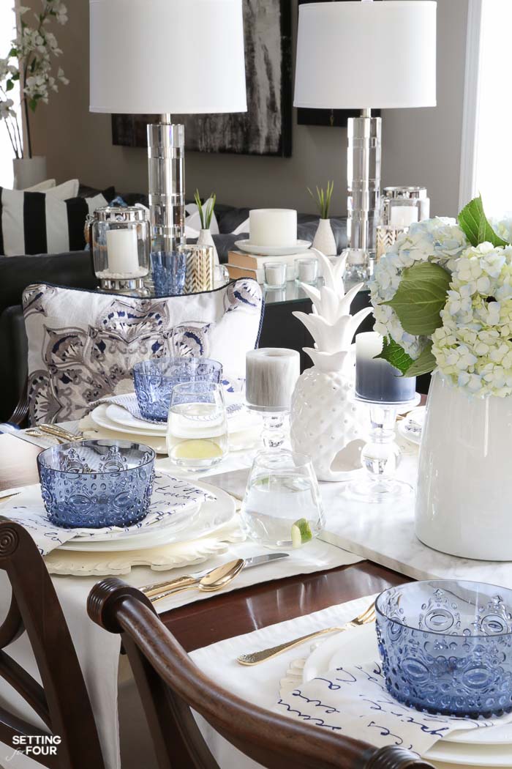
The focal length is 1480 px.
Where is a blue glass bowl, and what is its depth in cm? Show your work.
Pixel: (96, 483)
Edges: (41, 486), (153, 478)
Span in pixels = sqrt((153 - 41)^2 + (486 - 478)^2) = 112 px
Real span: about 13.7 cm
Distance = focal length * real span / span in pixels = 1480 * 13.7 / 112 = 181.0 cm
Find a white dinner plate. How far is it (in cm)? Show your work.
Pixel: (170, 533)
Edges: (59, 548), (235, 507)
Span in pixels = sqrt((235 - 59)^2 + (548 - 507)^2) = 181 px
Real span: about 22.1 cm
Distance = focal length * real span / span in pixels = 1480 * 22.1 / 181 = 180.7 cm
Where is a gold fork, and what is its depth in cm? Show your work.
Pixel: (303, 639)
Edges: (238, 661), (374, 612)
Span in pixels = sqrt((374 - 238)^2 + (661 - 612)^2) = 145 px
Real span: about 15.3 cm
Distance = focal length * real span / span in pixels = 1480 * 15.3 / 145 = 156.2 cm
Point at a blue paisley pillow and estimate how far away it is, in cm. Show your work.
Pixel: (124, 338)
Edges: (30, 359), (260, 316)
Span in pixels = sqrt((260 - 30)^2 + (359 - 316)^2) = 234 px
Real span: about 42.1 cm
Distance = focal length * real span / span in pixels = 1480 * 42.1 / 234 = 266.3 cm
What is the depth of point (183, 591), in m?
1.697
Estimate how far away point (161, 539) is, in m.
1.783
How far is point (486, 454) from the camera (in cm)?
172.9
